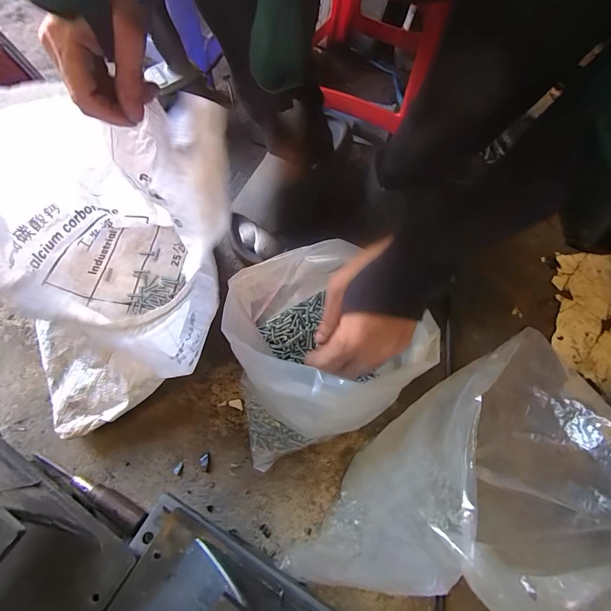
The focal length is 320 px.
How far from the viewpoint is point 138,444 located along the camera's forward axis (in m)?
0.390

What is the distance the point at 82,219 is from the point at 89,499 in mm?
367

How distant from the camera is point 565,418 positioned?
23.4 centimetres

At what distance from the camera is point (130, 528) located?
33.7 cm

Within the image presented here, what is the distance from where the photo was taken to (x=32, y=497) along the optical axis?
27.5 centimetres

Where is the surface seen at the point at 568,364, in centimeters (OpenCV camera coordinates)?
(36.2, 8.2, 44.5)

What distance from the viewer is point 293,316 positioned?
1.385 ft

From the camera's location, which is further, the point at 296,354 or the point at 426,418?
the point at 296,354

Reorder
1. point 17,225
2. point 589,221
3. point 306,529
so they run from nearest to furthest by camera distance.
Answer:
point 306,529, point 17,225, point 589,221

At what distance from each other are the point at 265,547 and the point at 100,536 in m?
0.163

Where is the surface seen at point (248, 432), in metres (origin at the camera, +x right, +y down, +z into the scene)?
(-0.070, 0.157, 0.401)

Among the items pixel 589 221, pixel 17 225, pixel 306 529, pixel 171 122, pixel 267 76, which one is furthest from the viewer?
pixel 589 221

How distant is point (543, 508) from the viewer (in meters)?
0.254

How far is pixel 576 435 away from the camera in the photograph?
0.227 metres

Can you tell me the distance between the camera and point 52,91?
318mm

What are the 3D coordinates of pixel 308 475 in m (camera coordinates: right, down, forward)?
(0.004, 0.203, 0.387)

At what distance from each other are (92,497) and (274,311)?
284mm

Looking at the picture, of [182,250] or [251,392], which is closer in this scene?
[251,392]

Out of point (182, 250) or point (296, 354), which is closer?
point (296, 354)

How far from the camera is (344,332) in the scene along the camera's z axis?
235 millimetres

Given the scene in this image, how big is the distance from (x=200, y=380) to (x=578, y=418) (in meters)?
0.394

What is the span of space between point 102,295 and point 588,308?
0.714m

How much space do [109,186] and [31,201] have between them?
0.296ft
